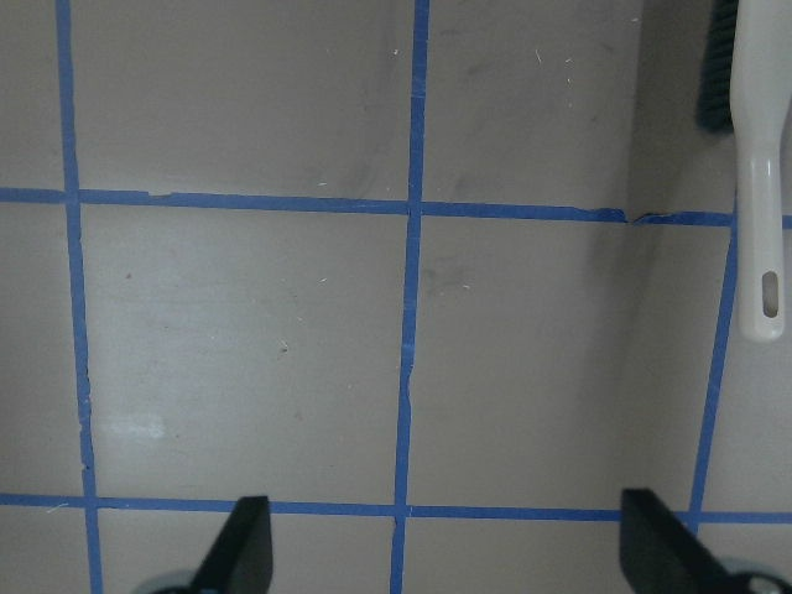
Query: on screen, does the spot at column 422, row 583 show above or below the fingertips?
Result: below
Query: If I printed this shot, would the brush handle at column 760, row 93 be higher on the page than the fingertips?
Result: yes
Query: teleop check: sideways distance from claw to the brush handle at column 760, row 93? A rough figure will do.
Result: right by 206 millimetres
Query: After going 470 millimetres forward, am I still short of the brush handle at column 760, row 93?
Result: no
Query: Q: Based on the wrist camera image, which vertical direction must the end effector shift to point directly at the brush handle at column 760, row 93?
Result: up
